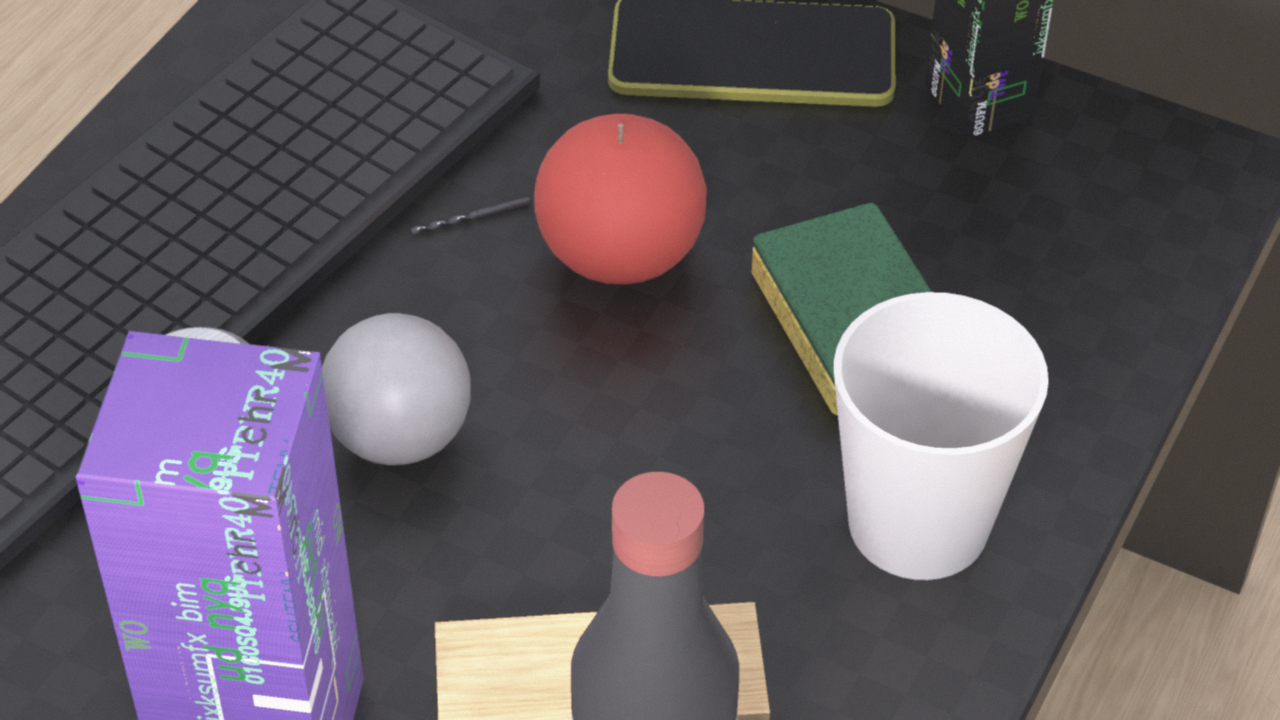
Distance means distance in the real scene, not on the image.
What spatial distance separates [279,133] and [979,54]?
344 millimetres

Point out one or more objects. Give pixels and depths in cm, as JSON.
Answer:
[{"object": "cup", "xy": [934, 400], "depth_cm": 110.6}, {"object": "box", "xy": [222, 533], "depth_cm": 88.2}]

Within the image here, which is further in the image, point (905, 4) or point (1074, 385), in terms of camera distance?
point (905, 4)

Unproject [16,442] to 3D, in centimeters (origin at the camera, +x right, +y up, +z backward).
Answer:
(-27.5, -3.6, -112.7)

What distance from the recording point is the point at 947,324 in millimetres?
1077

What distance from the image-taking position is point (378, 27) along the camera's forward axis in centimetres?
130.8

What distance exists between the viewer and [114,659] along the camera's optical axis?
1069 mm

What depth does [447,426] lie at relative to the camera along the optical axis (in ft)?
3.633

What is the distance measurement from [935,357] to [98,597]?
1.220ft

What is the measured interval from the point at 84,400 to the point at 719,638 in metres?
0.385

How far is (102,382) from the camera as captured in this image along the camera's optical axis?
3.763 ft

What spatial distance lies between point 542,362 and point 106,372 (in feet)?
0.648

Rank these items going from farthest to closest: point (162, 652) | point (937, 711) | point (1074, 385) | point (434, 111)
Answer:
point (434, 111) > point (1074, 385) > point (937, 711) > point (162, 652)

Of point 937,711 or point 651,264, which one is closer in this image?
point 937,711

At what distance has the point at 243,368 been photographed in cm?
90.1

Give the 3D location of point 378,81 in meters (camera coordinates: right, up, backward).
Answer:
(-0.131, 0.139, -1.278)

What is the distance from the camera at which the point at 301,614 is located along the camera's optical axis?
925mm

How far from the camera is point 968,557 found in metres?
1.095
